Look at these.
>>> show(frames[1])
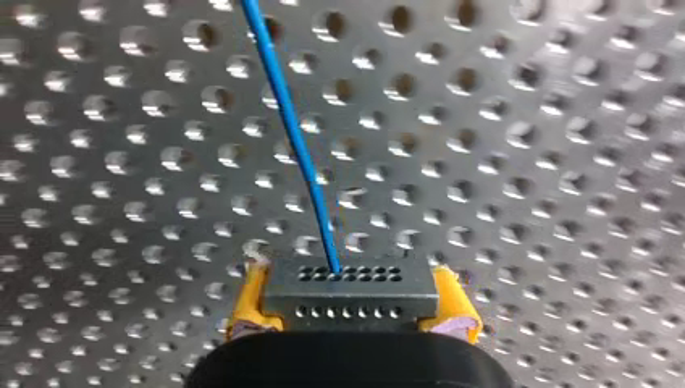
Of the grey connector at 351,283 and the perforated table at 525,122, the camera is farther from the perforated table.
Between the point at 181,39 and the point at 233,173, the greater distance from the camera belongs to the point at 233,173.
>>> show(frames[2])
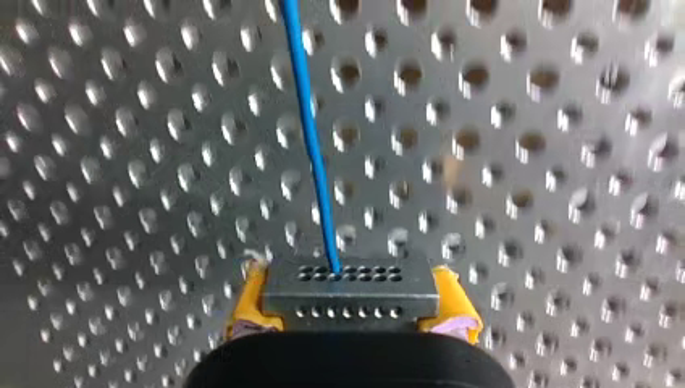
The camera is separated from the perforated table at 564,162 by 6 inches.
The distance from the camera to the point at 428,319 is 5 inches.
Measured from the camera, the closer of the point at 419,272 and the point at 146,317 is the point at 419,272.
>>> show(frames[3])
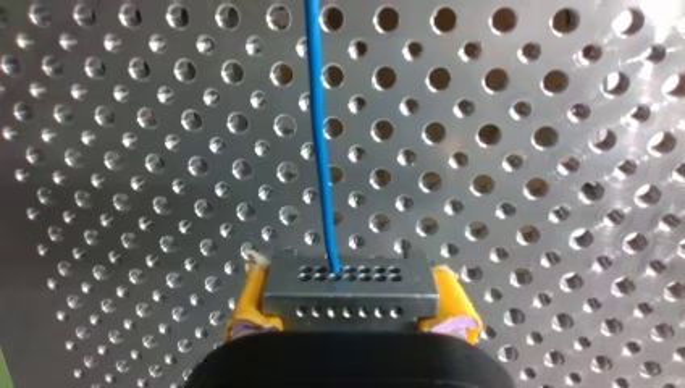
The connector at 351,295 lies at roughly 4 inches from the camera.
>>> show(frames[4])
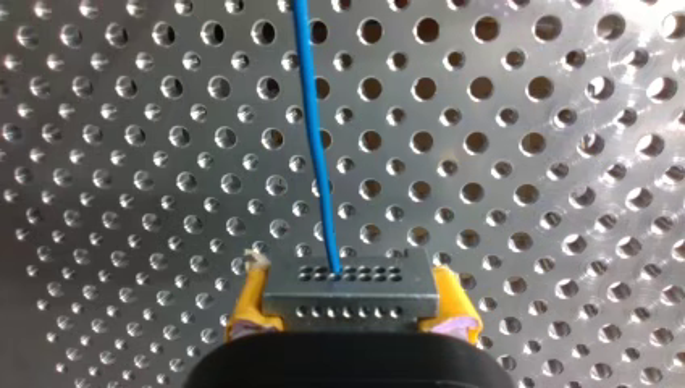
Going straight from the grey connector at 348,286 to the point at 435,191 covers 4 inches.
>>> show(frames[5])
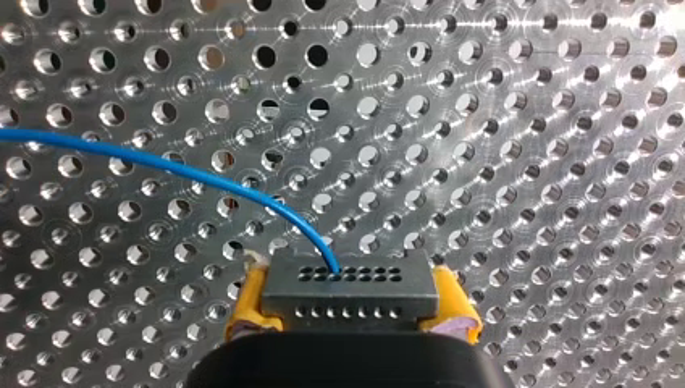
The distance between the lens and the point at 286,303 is 5 inches.
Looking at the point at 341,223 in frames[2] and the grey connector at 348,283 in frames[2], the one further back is the point at 341,223 in frames[2].
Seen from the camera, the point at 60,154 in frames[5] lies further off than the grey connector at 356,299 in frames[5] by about 3 inches.
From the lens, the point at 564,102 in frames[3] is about 7 inches away.
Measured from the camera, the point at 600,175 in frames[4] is 7 inches away.
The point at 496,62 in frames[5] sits 8 inches from the camera.
